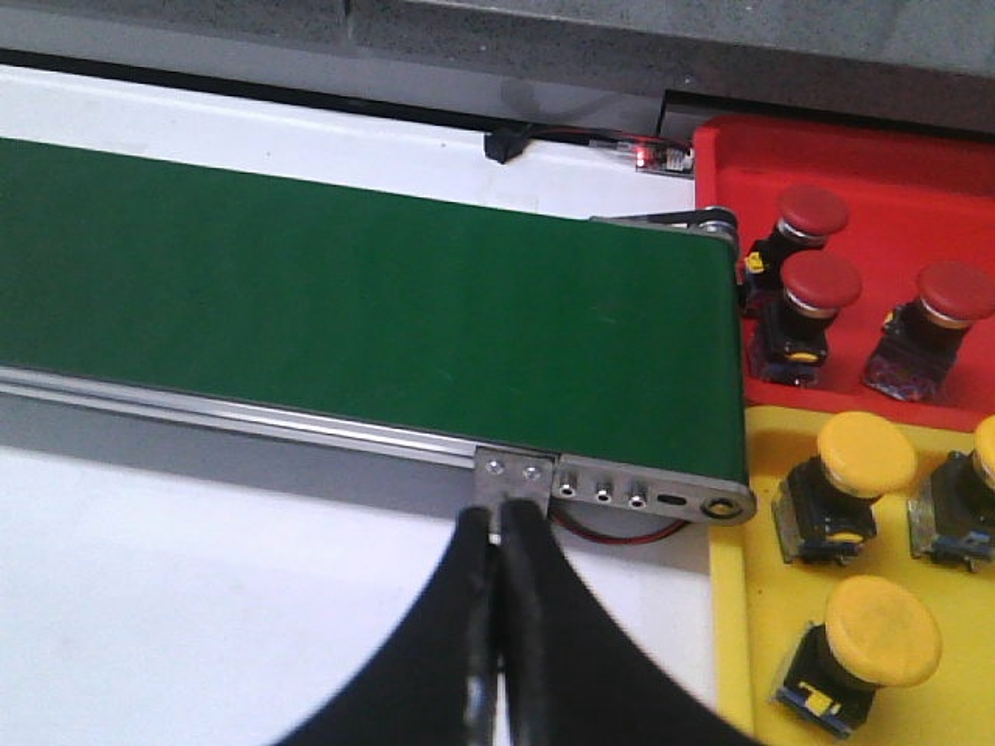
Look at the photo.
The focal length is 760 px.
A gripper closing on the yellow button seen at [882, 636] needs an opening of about 0.04 metres.
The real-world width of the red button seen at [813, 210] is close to 0.04 metres.
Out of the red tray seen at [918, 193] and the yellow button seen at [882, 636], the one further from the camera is the red tray.
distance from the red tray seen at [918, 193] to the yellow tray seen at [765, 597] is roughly 0.34 metres
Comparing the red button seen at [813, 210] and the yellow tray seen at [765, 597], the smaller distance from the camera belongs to the yellow tray.
